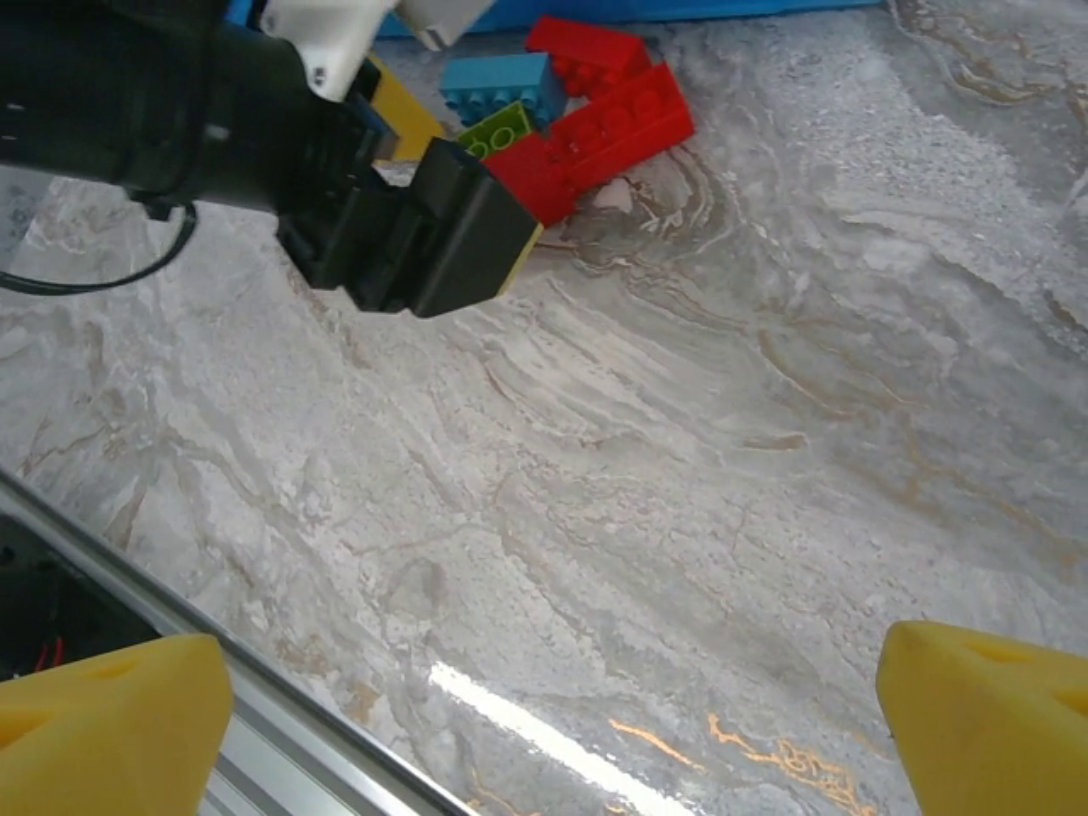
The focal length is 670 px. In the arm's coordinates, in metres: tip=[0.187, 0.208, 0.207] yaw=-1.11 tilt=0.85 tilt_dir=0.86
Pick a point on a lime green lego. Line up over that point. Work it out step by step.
Lime green lego: pixel (507, 126)
Going straight down, the gripper lands at: (755, 635)
Gap right in the picture ≈ -0.088 m
Gap up in the picture ≈ 0.248 m
Picture right, in the arm's axes = (cos(yaw), sin(yaw)) = (cos(-1.11), sin(-1.11)) = (0.445, -0.896)
Picture up, in the arm's axes = (-sin(yaw), cos(yaw)) = (0.896, 0.445)
Move = gap right * picture right + gap up * picture up = -0.088 * (0.445, -0.896) + 0.248 * (0.896, 0.445) = (0.183, 0.189) m
Target = tip + move = (0.187, 0.208) + (0.183, 0.189) = (0.370, 0.397) m
Distance to move = sqrt(0.183^2 + 0.189^2) = 0.263 m
Lined up before the move (within 0.02 m)? 0.263 >= 0.02, so no
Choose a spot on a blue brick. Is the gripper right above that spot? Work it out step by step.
Blue brick: pixel (478, 85)
Going straight down, the gripper lands at: (755, 635)
Gap right in the picture ≈ -0.102 m
Gap up in the picture ≈ 0.276 m
Picture right, in the arm's axes = (cos(yaw), sin(yaw)) = (cos(-1.11), sin(-1.11)) = (0.445, -0.896)
Picture up, in the arm's axes = (-sin(yaw), cos(yaw)) = (0.896, 0.445)
Move = gap right * picture right + gap up * picture up = -0.102 * (0.445, -0.896) + 0.276 * (0.896, 0.445) = (0.202, 0.214) m
Target = tip + move = (0.187, 0.208) + (0.202, 0.214) = (0.389, 0.422) m
Distance to move = sqrt(0.202^2 + 0.214^2) = 0.294 m
Lined up (within 0.02 m)? 0.294 >= 0.02, so no
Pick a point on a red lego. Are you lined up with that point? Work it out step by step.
Red lego: pixel (595, 58)
Going straight down, the gripper lands at: (755, 635)
Gap right in the picture ≈ -0.038 m
Gap up in the picture ≈ 0.268 m
Picture right, in the arm's axes = (cos(yaw), sin(yaw)) = (cos(-1.11), sin(-1.11)) = (0.445, -0.896)
Picture up, in the arm's axes = (-sin(yaw), cos(yaw)) = (0.896, 0.445)
Move = gap right * picture right + gap up * picture up = -0.038 * (0.445, -0.896) + 0.268 * (0.896, 0.445) = (0.223, 0.153) m
Target = tip + move = (0.187, 0.208) + (0.223, 0.153) = (0.410, 0.361) m
Distance to move = sqrt(0.223^2 + 0.153^2) = 0.270 m
Lined up (within 0.02 m)? 0.270 >= 0.02, so no
